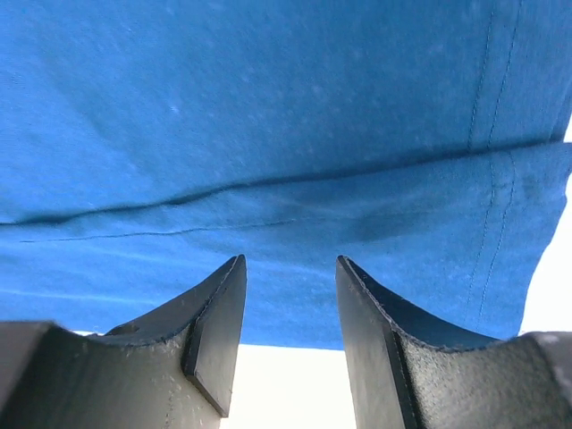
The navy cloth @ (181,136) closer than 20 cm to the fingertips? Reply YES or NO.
YES
